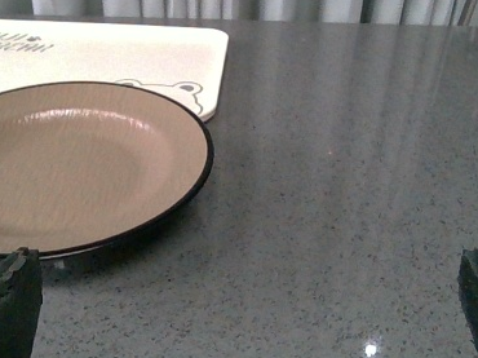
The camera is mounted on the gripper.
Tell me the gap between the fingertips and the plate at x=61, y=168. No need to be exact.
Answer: approx 32 centimeters
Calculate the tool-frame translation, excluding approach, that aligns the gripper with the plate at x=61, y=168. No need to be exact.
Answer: left 11 centimeters; down 14 centimeters
